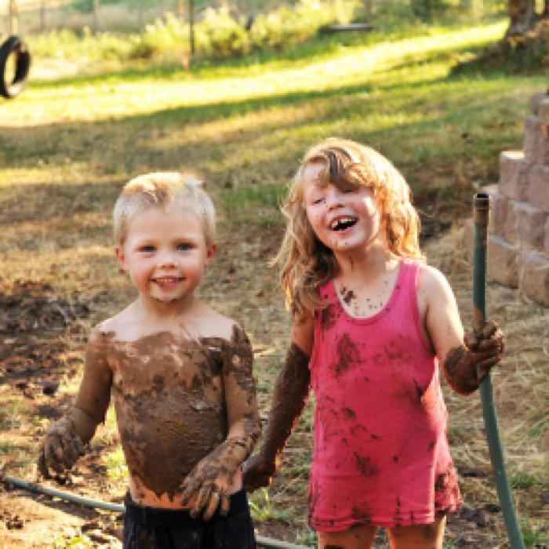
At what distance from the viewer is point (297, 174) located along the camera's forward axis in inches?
152

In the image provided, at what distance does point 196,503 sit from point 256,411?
33cm

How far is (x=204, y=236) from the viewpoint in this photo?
365 centimetres

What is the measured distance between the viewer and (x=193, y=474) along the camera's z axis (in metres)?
3.39

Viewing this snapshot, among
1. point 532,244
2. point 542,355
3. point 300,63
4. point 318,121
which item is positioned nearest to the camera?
point 542,355

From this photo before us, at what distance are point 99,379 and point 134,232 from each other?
1.26ft

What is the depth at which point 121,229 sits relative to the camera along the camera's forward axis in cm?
368

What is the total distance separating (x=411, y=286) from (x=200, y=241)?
1.58 feet

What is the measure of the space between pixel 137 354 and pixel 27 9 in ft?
138

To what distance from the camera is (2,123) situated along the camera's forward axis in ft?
62.8

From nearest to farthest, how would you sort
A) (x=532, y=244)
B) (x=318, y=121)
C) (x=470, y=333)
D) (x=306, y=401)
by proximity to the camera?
(x=470, y=333) < (x=306, y=401) < (x=532, y=244) < (x=318, y=121)

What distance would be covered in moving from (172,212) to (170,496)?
0.63m

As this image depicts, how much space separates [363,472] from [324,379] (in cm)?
23

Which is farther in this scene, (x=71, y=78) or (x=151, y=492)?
(x=71, y=78)

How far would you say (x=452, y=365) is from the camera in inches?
136

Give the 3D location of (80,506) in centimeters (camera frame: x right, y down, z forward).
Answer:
(-67, 80, 566)

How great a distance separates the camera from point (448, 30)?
27263 millimetres

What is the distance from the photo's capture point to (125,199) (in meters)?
3.66

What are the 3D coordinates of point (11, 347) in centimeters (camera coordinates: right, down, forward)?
(-136, 38, 844)

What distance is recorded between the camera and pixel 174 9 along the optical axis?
144ft

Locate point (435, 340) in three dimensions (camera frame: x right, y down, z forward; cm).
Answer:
(35, 14, 356)

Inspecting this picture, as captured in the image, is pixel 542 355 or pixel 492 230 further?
pixel 492 230

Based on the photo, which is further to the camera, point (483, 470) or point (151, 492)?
point (483, 470)
